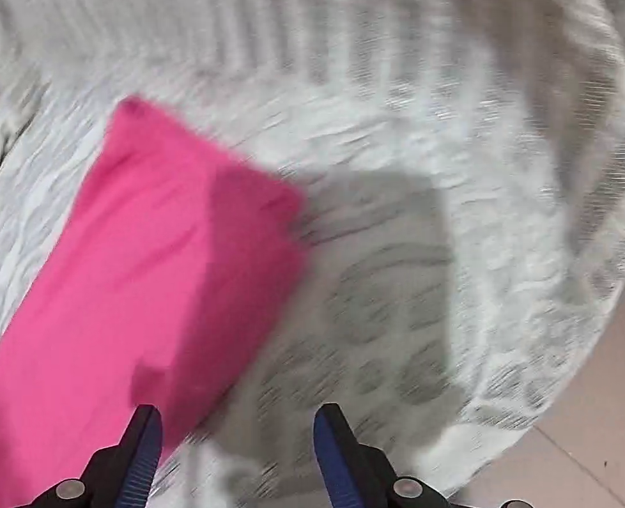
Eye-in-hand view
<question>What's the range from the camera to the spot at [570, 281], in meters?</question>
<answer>0.129 m</answer>
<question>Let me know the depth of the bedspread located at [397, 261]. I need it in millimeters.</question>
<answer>143 mm</answer>
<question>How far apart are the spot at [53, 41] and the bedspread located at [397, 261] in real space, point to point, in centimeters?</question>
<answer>39.8 cm</answer>
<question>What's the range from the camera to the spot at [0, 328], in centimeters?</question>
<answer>25.1 cm</answer>
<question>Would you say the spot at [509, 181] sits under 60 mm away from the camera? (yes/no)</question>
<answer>No</answer>
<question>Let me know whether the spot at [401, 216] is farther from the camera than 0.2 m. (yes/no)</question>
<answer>No</answer>
